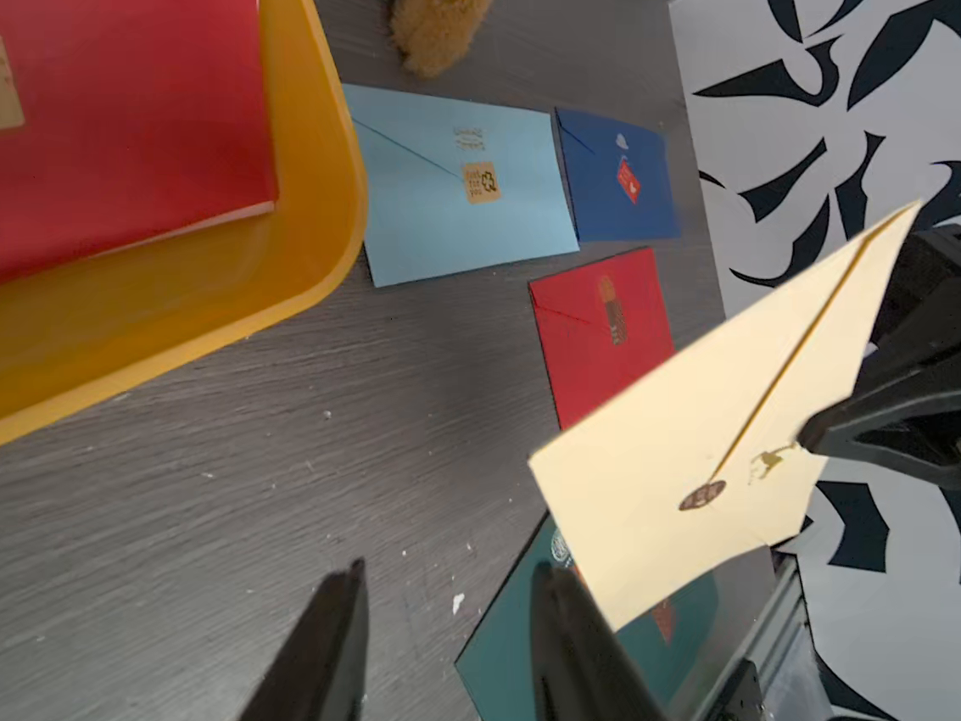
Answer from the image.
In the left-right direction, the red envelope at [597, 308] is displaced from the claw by 13.6cm right.
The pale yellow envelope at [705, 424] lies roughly 10.1cm from the fingertips.
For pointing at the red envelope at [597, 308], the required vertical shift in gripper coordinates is down.
